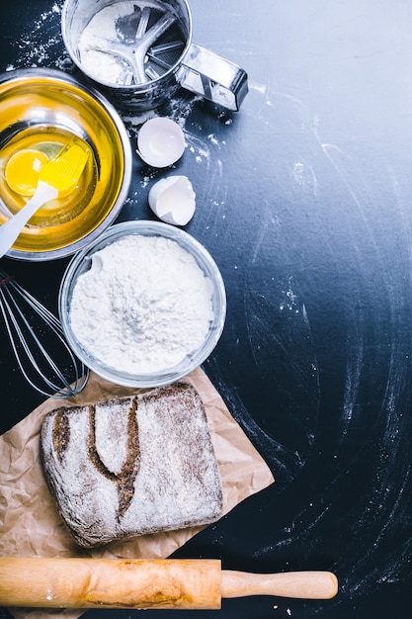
Is the camera more than 10 in away from the rolling pin handle at 280,584? Yes or no?
Answer: yes
How far is the cracked eggshell half at 173,200 from me, looking through this camera? Give it in inches.
Answer: 33.9
Q: distance between the cracked eggshell half at 173,200 and the rolling pin handle at 280,584? Give it in inches.
Answer: 14.6
What's the distance between the pile of flour at 141,305 and the loaf of rye bread at 131,465? Give it in inches.
Answer: 5.8
Is the loaf of rye bread at 131,465 out past 55 in from the camera? Yes or no?
Answer: no
Give me the range from the camera to the surface at 81,18. Give it in inches.
Answer: 32.8
